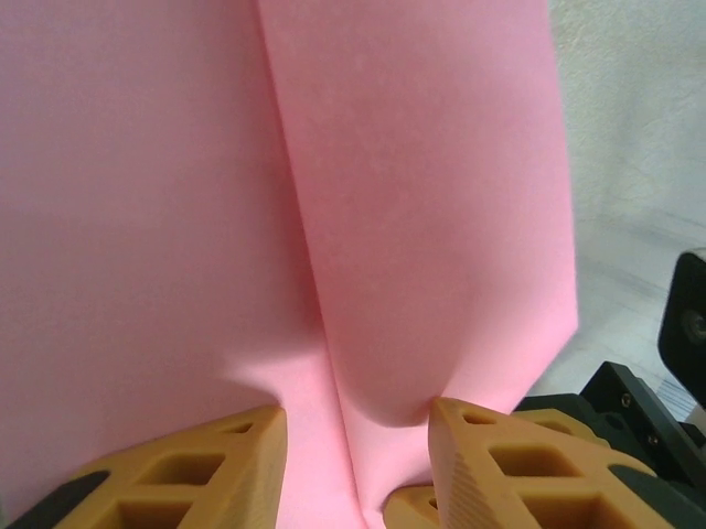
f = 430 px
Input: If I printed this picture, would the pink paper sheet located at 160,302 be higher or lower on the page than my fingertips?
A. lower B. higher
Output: B
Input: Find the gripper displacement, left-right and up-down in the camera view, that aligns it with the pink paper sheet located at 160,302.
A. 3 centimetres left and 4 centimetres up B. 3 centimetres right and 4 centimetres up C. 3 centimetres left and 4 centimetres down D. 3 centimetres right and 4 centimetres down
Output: A
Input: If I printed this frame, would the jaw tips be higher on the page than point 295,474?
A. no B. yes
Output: B
